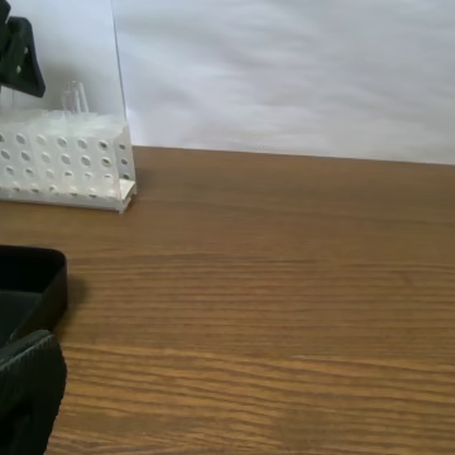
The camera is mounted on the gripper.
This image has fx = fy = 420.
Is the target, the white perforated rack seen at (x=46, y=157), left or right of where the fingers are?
Left

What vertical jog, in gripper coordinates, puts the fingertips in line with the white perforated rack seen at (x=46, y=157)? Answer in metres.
Down 0.064 metres

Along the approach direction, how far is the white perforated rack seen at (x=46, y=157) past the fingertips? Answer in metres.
0.345 metres

